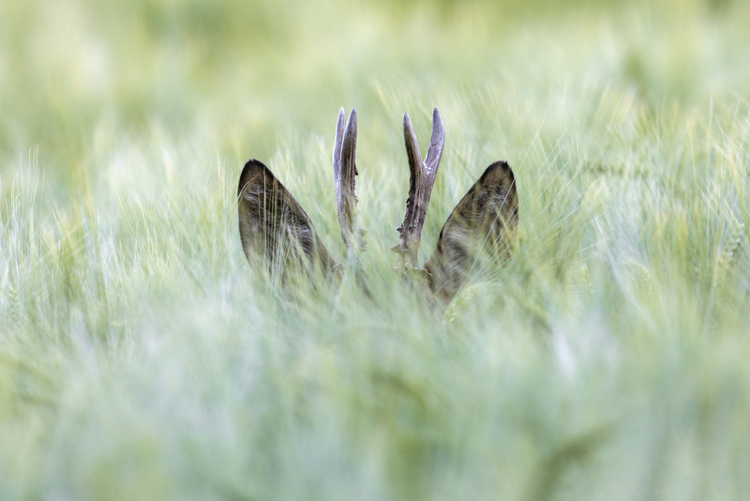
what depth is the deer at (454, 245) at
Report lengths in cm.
around 90.0 cm
